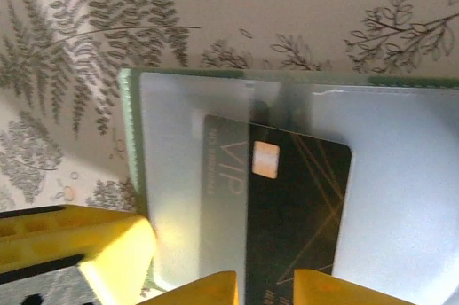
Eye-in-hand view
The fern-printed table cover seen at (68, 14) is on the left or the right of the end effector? left
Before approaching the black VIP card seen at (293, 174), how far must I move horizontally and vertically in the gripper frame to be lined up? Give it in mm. right: 9 millimeters, up: 22 millimeters
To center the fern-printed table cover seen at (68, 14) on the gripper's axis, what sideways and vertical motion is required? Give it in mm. left: 96 millimeters, up: 64 millimeters
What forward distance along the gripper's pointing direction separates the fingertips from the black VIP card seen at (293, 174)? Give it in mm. 25 millimeters
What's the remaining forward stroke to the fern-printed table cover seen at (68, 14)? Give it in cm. 11.6 centimeters
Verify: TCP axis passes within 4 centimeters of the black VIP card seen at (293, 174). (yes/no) yes
